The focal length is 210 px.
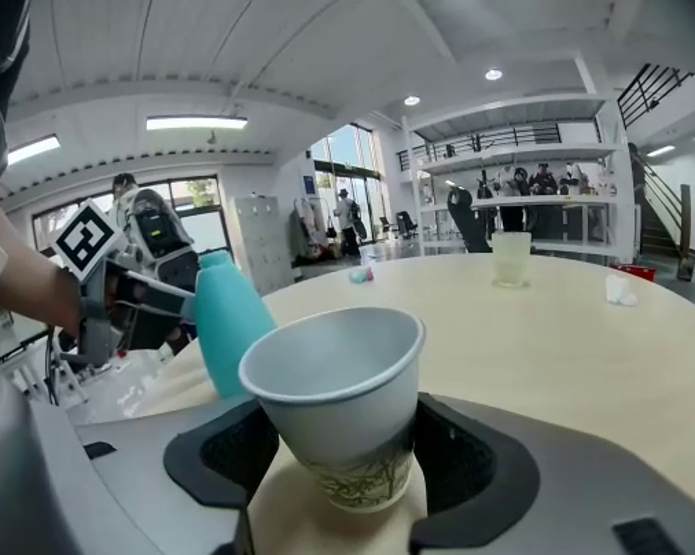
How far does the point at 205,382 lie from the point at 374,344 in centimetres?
23.6

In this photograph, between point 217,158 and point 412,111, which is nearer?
point 217,158

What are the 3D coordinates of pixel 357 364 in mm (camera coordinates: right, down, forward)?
(5, 43, 97)

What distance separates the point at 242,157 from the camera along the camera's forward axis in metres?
3.61

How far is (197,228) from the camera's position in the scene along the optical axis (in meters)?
3.48

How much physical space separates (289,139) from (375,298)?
14.217 feet

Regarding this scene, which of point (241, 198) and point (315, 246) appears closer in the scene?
point (241, 198)

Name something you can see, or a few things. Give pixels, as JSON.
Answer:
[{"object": "cup", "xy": [339, 392]}]

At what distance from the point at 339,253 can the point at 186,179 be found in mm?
3684

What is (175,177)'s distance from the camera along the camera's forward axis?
3.02m

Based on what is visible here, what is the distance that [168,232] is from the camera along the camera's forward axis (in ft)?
3.62

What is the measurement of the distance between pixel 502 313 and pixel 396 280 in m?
0.28

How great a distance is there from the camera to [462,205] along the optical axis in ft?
4.68

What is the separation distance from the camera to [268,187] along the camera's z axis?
13.875ft

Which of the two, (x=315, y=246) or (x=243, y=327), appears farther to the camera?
(x=315, y=246)

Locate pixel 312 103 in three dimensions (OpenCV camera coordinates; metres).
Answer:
(-0.493, -2.534, 2.548)

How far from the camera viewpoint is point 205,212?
11.682 ft

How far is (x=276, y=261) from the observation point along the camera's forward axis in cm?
401.8
